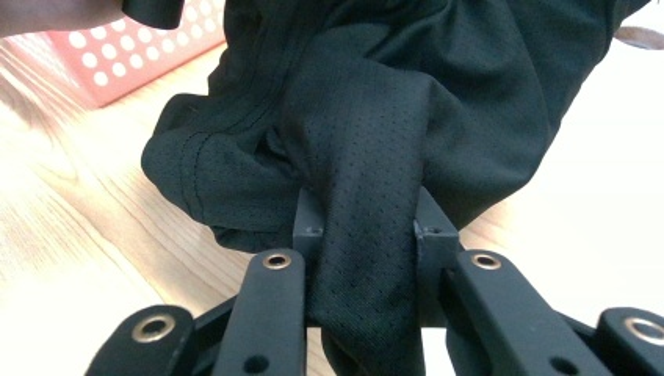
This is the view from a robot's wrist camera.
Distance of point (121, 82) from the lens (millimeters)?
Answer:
~270 mm
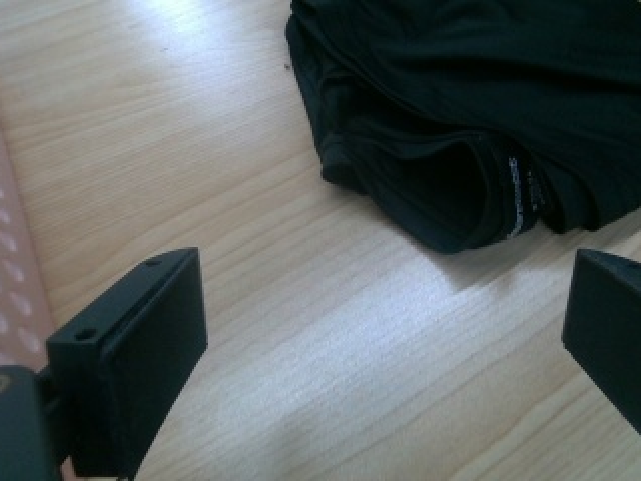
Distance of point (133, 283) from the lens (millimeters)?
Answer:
~80 mm
